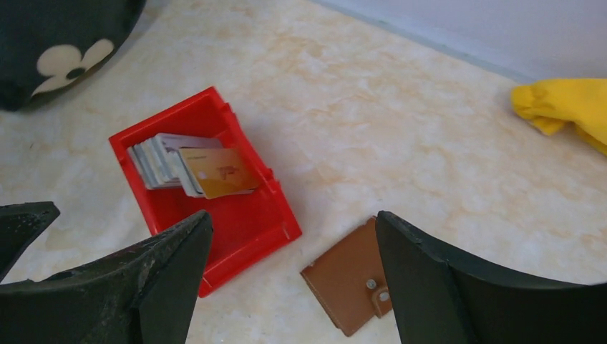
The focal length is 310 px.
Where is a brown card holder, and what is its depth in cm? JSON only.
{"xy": [344, 277], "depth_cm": 32.0}
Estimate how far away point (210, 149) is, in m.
0.340
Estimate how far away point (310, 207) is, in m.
0.363
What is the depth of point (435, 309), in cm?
8.6
